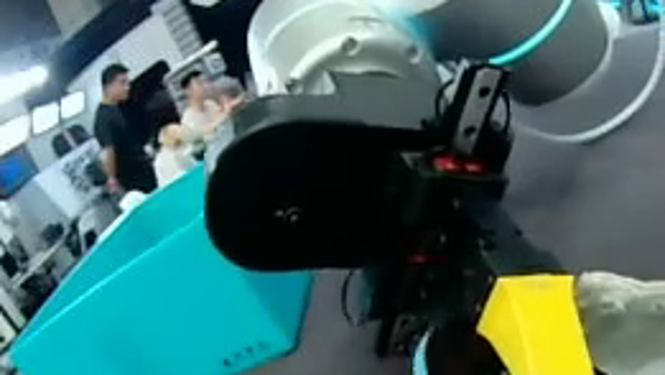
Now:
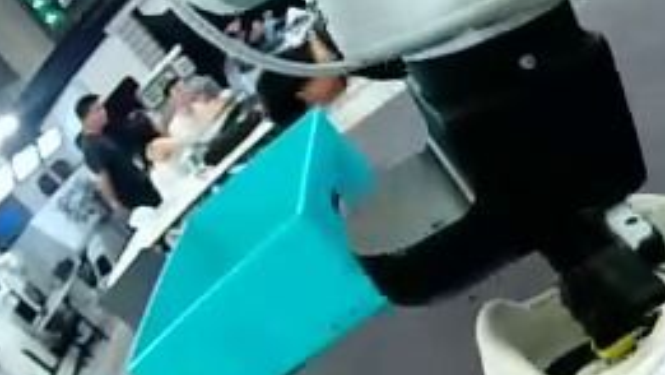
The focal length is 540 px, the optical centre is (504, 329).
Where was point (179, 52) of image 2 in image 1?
[214, 48]
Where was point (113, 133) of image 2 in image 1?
[129, 111]
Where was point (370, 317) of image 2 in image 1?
[267, 361]
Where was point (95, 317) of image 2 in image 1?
hidden
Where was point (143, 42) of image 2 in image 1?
[185, 29]
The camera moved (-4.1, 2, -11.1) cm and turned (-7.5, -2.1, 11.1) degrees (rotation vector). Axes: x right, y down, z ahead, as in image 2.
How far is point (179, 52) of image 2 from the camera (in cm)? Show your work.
Same point in image 1: (214, 48)
Lens distortion: too large to triangulate
Depth ≈ 435.3 cm
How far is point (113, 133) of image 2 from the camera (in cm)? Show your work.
Same point in image 1: (129, 111)
Lens distortion: too large to triangulate
Depth ≈ 298.9 cm
